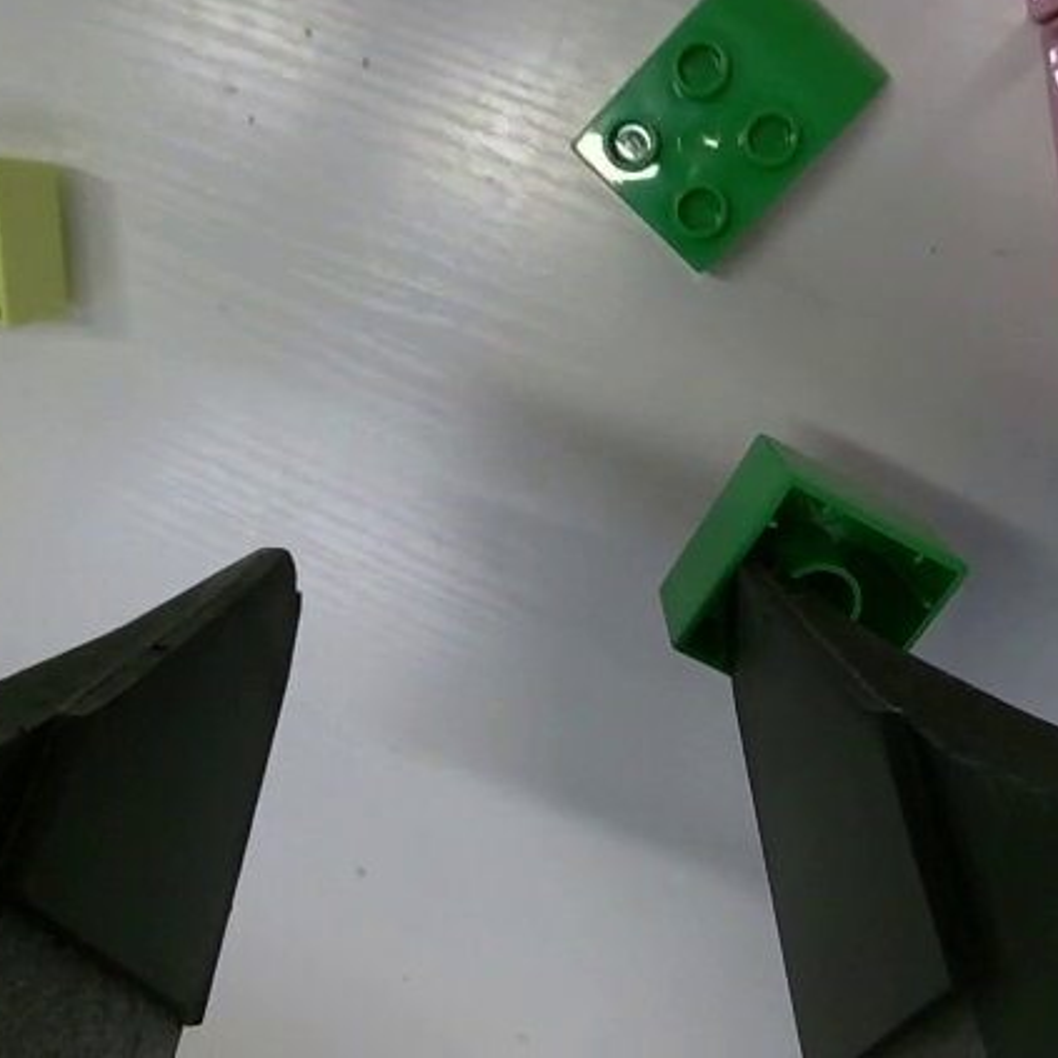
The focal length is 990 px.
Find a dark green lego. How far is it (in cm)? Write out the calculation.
Location: (759, 81)
Edges: (636, 209), (827, 11)
Size in pixels = sqrt((827 - 636)^2 + (209 - 11)^2) = 275 px
Physical size ≈ 4.7 cm
Depth = focal length * physical size / size in pixels = 990 * 4.7 / 275 = 16.9 cm
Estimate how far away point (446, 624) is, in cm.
21.1
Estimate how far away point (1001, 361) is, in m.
0.182
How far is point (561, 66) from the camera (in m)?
0.182
